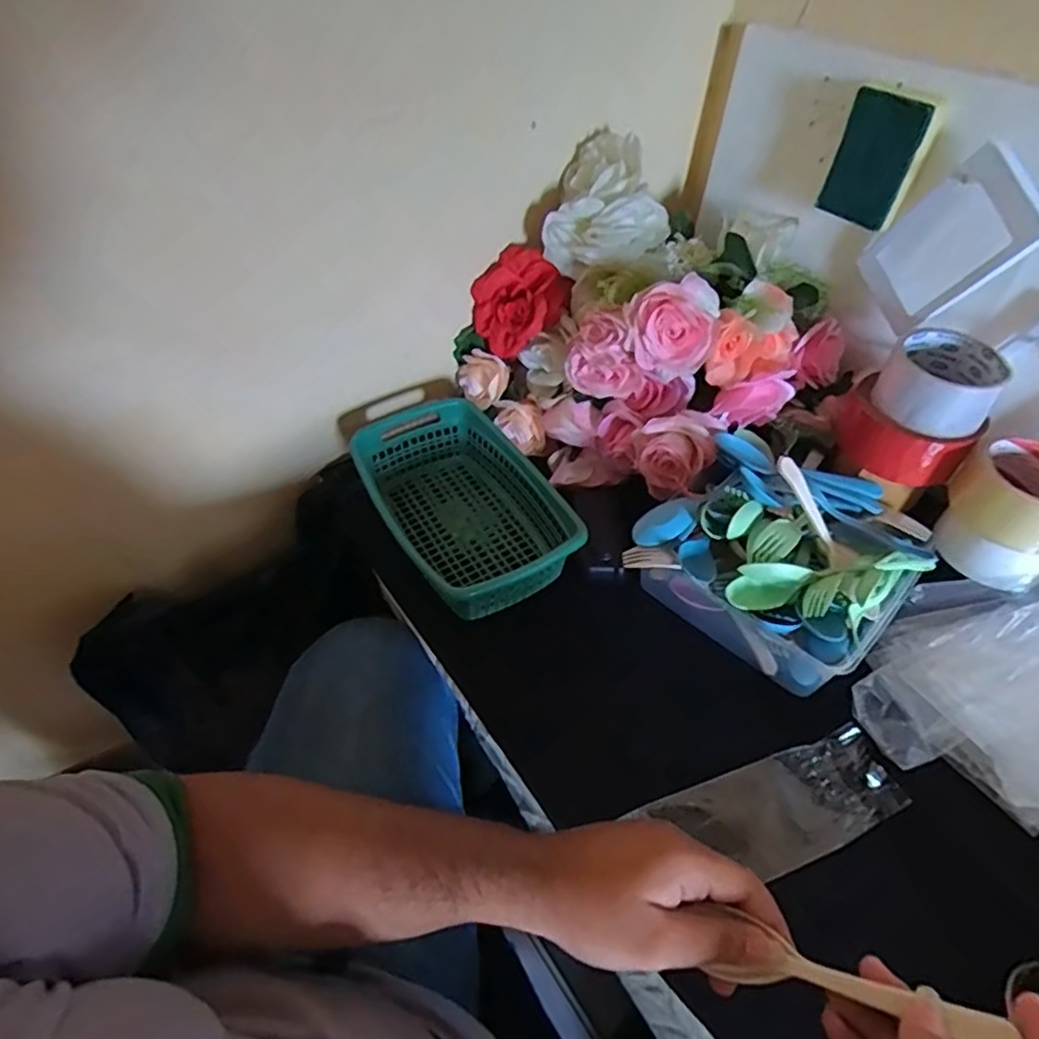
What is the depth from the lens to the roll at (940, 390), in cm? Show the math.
Edges: (889, 355), (990, 412)
Real size across the line of sight: about 9.8 cm
Apparent size = sqrt((990 - 889)^2 + (412 - 355)^2) = 116 px
Focal length: about 630 px
Distance from the camera = focal length * real size / apparent size = 630 * 9.8 / 116 = 53.2 cm
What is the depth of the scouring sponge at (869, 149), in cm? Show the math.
Edges: (903, 93), (854, 225)
Real size across the line of sight: about 12.4 cm
Apparent size = sqrt((903 - 854)^2 + (225 - 93)^2) = 141 px
Distance from the camera = focal length * real size / apparent size = 630 * 12.4 / 141 = 55.4 cm
